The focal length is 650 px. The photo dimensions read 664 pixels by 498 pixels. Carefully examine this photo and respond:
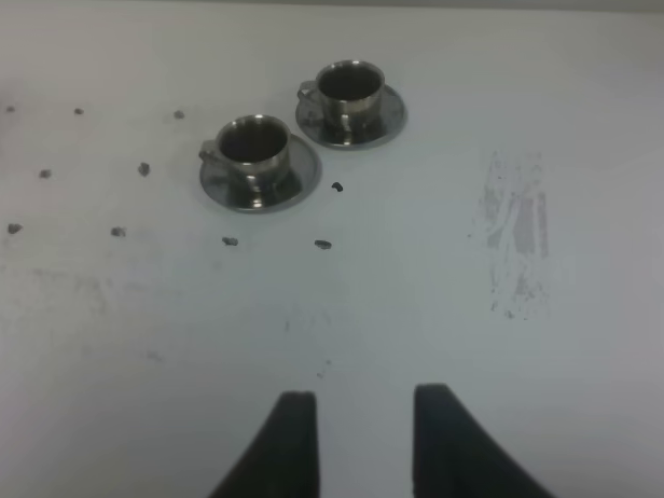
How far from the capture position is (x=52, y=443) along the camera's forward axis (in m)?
0.393

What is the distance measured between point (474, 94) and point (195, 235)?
0.283 meters

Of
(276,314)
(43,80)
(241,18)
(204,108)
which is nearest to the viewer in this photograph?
(276,314)

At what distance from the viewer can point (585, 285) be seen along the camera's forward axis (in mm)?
444

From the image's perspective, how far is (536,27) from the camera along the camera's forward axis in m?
0.661

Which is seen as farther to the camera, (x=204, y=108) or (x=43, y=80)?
(x=43, y=80)

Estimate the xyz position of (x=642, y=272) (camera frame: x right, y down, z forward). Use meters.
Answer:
(0.211, 0.016, 0.449)

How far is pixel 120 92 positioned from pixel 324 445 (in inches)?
16.15

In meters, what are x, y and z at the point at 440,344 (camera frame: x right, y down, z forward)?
(0.069, 0.061, 0.420)

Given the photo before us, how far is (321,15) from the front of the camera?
0.702 m

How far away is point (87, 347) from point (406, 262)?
0.733ft

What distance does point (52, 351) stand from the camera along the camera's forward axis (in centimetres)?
43.6

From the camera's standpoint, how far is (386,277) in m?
0.460

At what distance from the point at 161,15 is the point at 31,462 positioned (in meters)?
0.502

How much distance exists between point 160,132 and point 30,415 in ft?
0.897

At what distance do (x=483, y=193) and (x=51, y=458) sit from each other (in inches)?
13.70

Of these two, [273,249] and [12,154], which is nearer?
[273,249]

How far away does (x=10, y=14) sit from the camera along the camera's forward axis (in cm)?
73.7

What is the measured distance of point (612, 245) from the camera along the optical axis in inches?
18.34

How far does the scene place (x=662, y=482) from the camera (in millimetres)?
88

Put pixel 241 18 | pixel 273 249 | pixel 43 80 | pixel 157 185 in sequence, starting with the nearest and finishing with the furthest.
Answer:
pixel 273 249 → pixel 157 185 → pixel 43 80 → pixel 241 18

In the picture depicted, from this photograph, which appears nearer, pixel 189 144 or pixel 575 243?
pixel 575 243

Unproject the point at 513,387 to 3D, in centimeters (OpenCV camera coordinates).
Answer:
(11.0, 8.4, 39.7)
